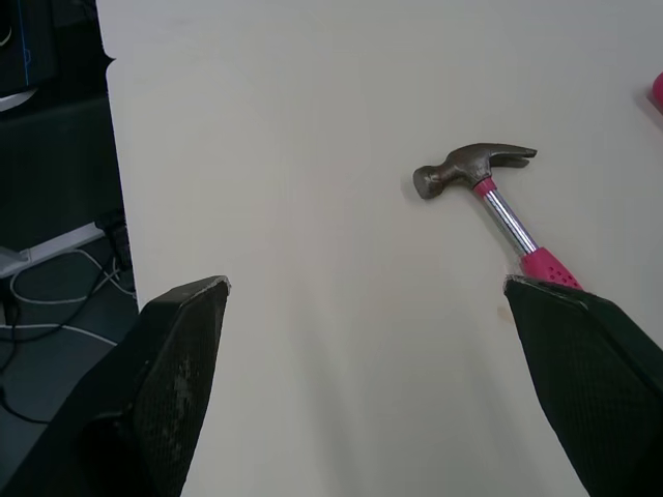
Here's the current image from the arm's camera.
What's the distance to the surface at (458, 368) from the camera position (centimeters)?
22.1

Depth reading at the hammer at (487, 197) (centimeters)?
25.1

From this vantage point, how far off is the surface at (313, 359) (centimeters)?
22.9

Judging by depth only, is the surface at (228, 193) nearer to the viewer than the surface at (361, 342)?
no

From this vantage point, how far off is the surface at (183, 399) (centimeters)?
7.1

